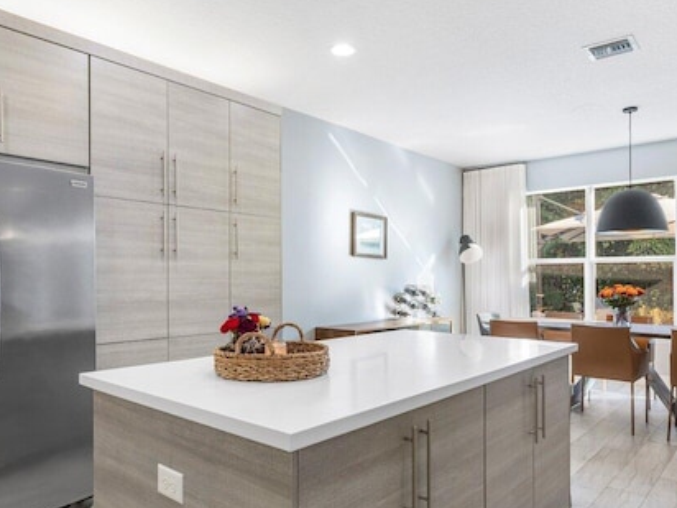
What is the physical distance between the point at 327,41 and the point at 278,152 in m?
0.88

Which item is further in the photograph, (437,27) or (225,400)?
(437,27)

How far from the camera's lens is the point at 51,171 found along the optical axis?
2555 mm

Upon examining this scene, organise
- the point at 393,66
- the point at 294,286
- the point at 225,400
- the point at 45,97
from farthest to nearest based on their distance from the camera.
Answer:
1. the point at 294,286
2. the point at 393,66
3. the point at 45,97
4. the point at 225,400

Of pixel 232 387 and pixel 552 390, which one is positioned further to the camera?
pixel 552 390

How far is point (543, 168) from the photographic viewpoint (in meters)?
6.43

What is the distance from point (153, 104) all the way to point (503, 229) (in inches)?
182

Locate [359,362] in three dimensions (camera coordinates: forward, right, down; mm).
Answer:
(1931, 74, 396)

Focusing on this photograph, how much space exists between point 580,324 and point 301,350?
315 centimetres

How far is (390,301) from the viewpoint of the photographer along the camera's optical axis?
5.57 m

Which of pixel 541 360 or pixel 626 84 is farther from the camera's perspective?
pixel 626 84

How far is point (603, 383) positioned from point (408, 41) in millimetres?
4212

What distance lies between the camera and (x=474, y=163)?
265 inches

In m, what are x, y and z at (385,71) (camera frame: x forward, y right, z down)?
(3.74, 0.32, -1.24)

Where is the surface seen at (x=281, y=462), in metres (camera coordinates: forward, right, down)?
(1.12, -0.12, 0.45)

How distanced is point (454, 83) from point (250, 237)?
1843mm

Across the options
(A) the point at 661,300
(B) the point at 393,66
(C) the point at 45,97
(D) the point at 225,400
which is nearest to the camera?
(D) the point at 225,400

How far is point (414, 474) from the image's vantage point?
144cm

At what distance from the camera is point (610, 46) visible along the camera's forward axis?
131 inches

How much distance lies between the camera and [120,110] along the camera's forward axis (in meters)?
2.96

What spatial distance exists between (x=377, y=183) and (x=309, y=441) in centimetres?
458

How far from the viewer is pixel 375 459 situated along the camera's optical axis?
4.34ft

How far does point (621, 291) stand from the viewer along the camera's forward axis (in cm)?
430
